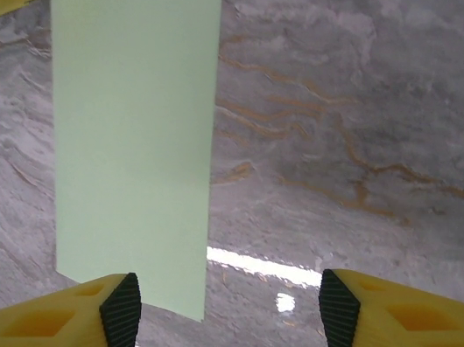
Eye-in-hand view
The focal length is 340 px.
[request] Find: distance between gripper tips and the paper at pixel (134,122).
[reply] 9.8 centimeters.
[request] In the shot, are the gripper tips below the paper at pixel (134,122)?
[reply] Yes.
